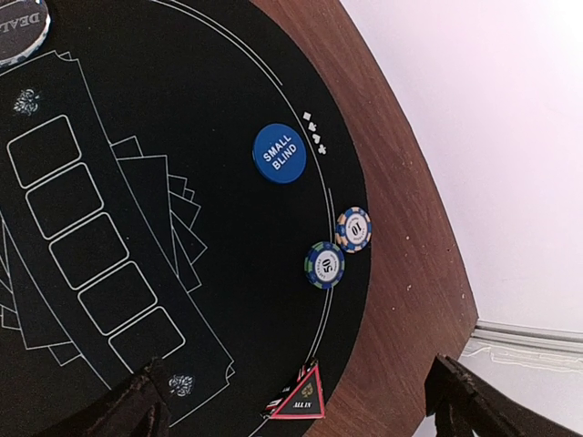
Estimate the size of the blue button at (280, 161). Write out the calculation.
Actual size ≈ 4.9 cm
Edges: (280, 124), (280, 183)
Size in pixels = 183 − 124 = 59 px
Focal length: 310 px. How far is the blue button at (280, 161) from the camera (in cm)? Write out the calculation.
Depth = focal length × actual size ÷ size in pixels = 310 × 4.9 ÷ 59 = 25.7 cm
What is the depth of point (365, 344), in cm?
29.7
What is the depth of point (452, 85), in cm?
29.8
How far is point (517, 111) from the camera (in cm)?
26.3
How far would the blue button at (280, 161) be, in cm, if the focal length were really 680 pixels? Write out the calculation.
Depth = focal length × actual size ÷ size in pixels = 680 × 4.9 ÷ 59 = 56.5 cm
